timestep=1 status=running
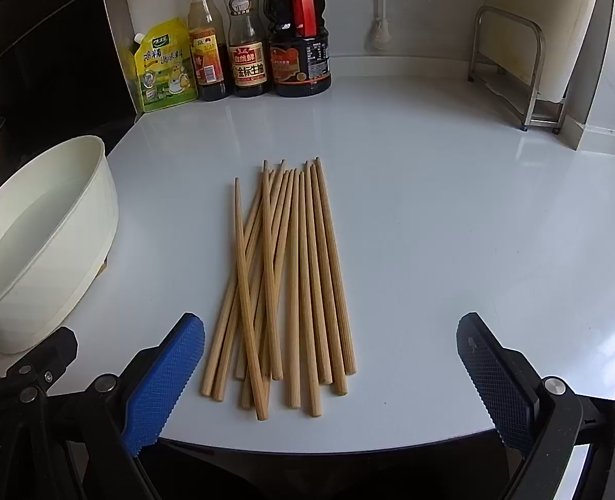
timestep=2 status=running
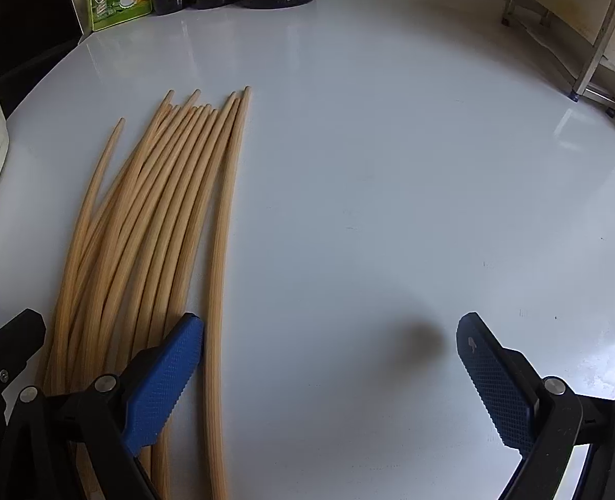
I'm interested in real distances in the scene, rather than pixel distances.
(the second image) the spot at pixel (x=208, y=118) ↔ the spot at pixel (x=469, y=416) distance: 21 cm
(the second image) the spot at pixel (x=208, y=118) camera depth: 18 cm
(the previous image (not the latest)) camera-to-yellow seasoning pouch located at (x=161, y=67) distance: 49 cm
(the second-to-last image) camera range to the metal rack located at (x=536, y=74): 30 cm
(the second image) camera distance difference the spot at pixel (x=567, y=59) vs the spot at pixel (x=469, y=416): 12 cm
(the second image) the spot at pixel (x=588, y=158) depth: 17 cm
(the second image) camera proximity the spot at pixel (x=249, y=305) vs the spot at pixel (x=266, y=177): the spot at pixel (x=249, y=305)
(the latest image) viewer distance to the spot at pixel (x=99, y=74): 24 cm
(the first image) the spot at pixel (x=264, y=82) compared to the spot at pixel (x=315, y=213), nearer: the spot at pixel (x=315, y=213)
